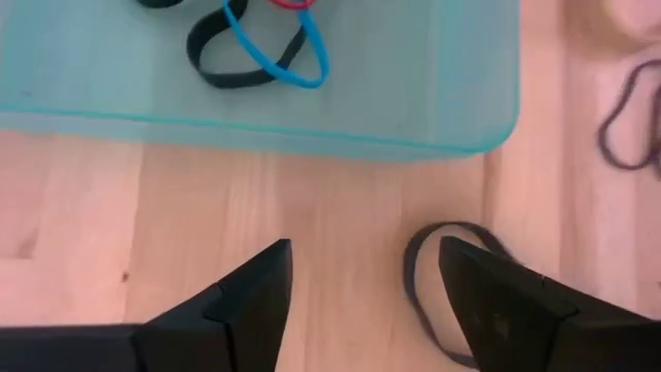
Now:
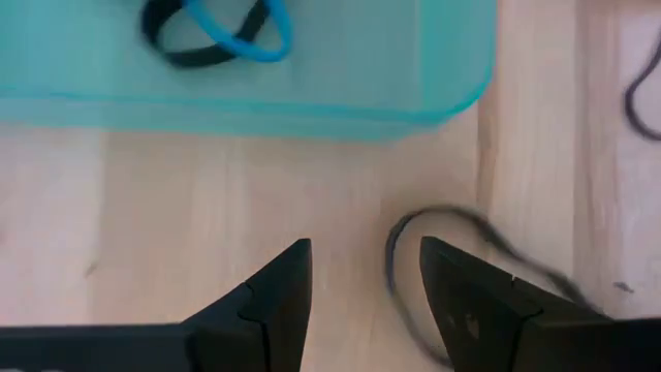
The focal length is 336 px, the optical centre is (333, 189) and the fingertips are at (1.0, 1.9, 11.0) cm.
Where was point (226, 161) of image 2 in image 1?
[260, 175]
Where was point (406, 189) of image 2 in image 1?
[423, 208]
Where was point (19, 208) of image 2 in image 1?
[56, 213]
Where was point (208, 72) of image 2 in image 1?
[246, 94]
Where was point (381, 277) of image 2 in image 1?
[401, 285]
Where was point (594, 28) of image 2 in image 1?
[576, 76]
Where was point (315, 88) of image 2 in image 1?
[346, 114]
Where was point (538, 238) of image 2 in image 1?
[532, 250]
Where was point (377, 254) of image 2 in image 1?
[397, 263]
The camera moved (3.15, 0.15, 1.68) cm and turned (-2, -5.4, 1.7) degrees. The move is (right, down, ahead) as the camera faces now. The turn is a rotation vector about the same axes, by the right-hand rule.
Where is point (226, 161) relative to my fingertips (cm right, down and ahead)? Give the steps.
Match in image 1: (260, 175)
Lens distortion: small
Corrected for the turn = (260, 175) rotated by (2, 5.4, -1.7) degrees = (292, 165)
Shift in x = 292 - 226 = 66 px
Pixels from centre = 292 - 333 = -41 px
Depth = (focal length * move right - pixels from centre * move ahead) / shift = (336 * 3.15 - (-41) * 1.68) / 66 = (1058.4 - (-68.88)) / 66 = 1127.28 / 66 = 17.1 cm
Right of the camera = (x - centre x) * depth / focal length = (226 - 333) * 17.1 / 336 = -5.4 cm
Down from the camera = (y - centre y) * depth / focal length = (161 - 189) * 17.1 / 336 = -1.4 cm
From the fingertips = (right, down, depth) - fingertips = (-5.4, -1.4, 17.1) - (1.0, 1.9, 11.0) = (-6.4, -3.3, 6.1) cm
Between the fingers? no
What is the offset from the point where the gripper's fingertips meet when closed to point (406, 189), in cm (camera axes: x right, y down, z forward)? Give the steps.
Match in image 1: (423, 208)
Lens distortion: small
Corrected for the turn = (423, 208) rotated by (2, 5.4, -1.7) degrees = (458, 193)
Shift in x = 458 - 406 = 52 px
Pixels from centre = 458 - 333 = 125 px
Depth = (focal length * move right - pixels from centre * move ahead) / shift = (336 * 3.15 - 125 * 1.68) / 52 = (1058.4 - 210) / 52 = 848.4 / 52 = 16.3 cm
Right of the camera = (x - centre x) * depth / focal length = (406 - 333) * 16.3 / 336 = 3.5 cm
Down from the camera = (y - centre y) * depth / focal length = (189 - 189) * 16.3 / 336 = 0.0 cm
From the fingertips = (right, down, depth) - fingertips = (3.5, 0.0, 16.3) - (1.0, 1.9, 11.0) = (2.5, -1.9, 5.3) cm
Between the fingers? no
